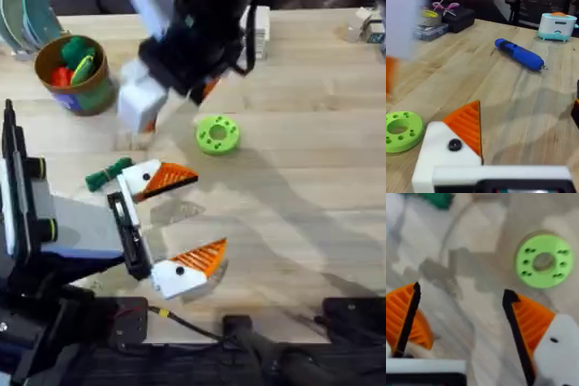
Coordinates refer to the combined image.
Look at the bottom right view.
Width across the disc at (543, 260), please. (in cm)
It measures about 8.8 cm.

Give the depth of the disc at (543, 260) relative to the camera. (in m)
Close to 0.350 m.

